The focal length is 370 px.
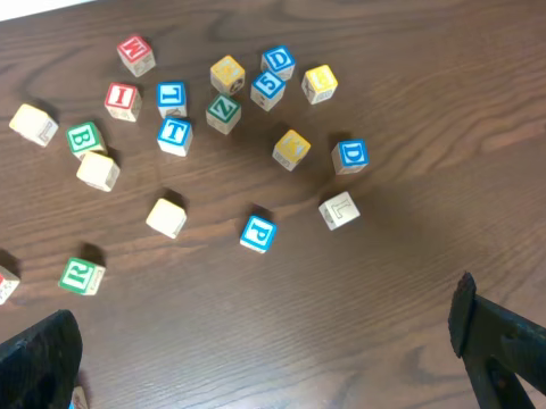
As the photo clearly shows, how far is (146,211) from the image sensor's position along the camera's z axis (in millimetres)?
409

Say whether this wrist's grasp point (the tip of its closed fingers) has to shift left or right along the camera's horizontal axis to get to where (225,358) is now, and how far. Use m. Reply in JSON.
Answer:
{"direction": "left", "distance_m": 0.046}

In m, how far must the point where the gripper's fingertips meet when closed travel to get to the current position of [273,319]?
0.318

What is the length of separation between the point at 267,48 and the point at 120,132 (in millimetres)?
216

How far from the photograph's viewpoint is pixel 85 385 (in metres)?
0.362

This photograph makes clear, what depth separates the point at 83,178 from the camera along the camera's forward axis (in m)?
0.380

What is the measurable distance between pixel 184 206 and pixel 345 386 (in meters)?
0.261

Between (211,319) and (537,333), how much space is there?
13.96 inches

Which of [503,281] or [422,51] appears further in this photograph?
[422,51]

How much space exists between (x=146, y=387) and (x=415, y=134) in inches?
16.85

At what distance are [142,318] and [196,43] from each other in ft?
1.115

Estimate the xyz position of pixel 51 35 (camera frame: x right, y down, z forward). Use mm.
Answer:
(-277, -211, 446)

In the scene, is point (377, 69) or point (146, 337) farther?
point (377, 69)

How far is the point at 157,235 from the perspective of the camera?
15.94 inches

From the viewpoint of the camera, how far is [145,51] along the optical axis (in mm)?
423

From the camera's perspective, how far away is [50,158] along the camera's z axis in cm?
41.0

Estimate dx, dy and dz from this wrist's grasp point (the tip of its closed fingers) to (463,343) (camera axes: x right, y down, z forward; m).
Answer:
(0.050, 0.000, -0.004)

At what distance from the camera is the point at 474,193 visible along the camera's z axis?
1.527 feet

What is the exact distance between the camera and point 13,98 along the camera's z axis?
421 mm

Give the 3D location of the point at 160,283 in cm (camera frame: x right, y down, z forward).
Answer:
(-12.1, 8.5, 39.4)

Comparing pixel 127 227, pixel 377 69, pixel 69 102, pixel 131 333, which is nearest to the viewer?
pixel 131 333

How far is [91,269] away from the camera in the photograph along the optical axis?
359 mm

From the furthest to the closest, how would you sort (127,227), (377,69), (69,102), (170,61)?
(377,69) → (170,61) → (69,102) → (127,227)

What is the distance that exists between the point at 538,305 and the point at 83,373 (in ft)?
1.675

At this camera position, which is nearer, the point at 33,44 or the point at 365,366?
the point at 365,366

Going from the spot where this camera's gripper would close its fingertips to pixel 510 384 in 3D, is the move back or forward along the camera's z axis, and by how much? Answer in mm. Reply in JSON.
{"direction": "back", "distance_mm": 21}

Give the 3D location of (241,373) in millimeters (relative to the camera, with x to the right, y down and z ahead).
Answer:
(-33, 176, 383)
